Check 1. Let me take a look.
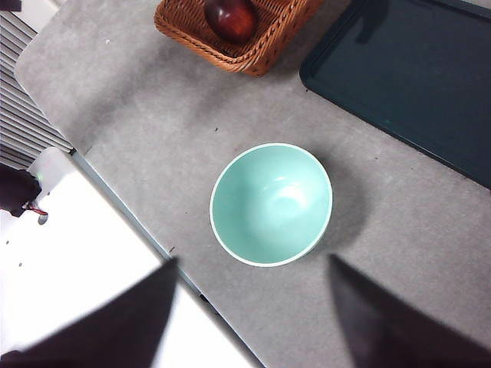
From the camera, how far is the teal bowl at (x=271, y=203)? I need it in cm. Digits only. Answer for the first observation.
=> 37.4
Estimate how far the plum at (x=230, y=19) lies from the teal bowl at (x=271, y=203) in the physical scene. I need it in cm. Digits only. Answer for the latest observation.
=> 23.3
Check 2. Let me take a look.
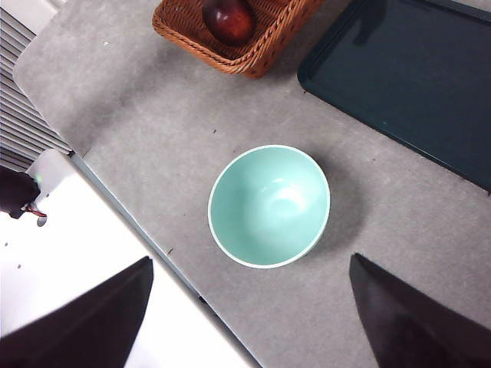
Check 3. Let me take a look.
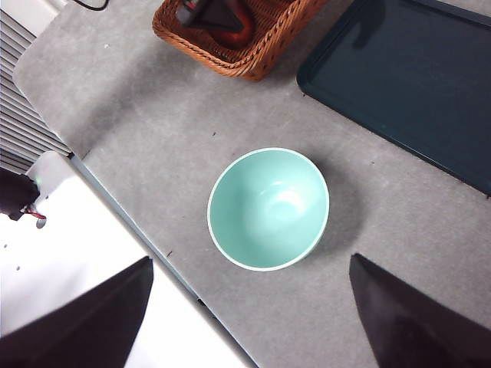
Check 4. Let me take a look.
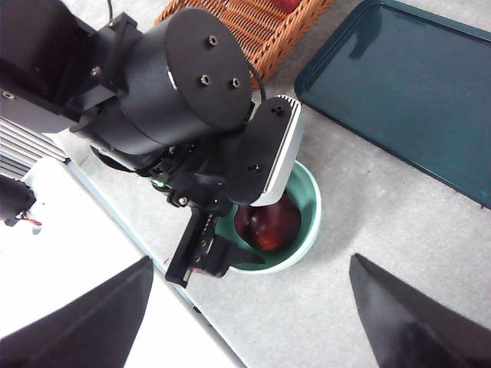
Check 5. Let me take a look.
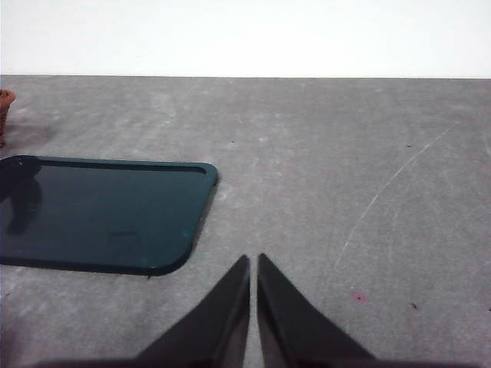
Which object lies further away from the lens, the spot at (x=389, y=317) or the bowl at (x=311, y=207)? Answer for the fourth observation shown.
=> bowl at (x=311, y=207)
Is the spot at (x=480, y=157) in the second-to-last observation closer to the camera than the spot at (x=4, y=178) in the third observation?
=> Yes
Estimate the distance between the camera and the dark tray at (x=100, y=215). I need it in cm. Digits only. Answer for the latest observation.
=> 33.0
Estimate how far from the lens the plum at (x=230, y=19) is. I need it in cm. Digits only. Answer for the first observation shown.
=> 42.5
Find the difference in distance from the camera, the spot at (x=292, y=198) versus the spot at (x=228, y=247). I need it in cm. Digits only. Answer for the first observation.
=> 5.4
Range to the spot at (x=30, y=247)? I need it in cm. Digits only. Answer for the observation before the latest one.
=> 49.2
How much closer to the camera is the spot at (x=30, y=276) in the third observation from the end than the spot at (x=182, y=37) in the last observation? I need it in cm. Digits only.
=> 18.7
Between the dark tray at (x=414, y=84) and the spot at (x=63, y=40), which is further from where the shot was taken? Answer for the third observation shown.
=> spot at (x=63, y=40)
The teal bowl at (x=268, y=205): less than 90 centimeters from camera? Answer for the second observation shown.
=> Yes
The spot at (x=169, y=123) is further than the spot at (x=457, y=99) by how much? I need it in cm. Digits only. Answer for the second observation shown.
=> 13.7
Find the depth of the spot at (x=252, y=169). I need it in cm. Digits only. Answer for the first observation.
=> 35.8
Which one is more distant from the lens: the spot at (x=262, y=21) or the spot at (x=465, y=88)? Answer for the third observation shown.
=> spot at (x=262, y=21)
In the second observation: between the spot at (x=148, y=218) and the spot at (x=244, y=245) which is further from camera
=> spot at (x=148, y=218)
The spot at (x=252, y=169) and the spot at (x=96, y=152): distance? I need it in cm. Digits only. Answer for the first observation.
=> 27.2
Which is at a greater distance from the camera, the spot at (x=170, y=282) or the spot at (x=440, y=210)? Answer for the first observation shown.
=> spot at (x=440, y=210)
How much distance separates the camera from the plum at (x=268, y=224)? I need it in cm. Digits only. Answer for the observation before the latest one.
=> 30.6
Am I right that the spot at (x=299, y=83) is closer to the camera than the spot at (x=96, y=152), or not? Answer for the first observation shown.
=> Yes
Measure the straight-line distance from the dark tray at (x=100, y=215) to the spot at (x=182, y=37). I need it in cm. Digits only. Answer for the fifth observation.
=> 45.4
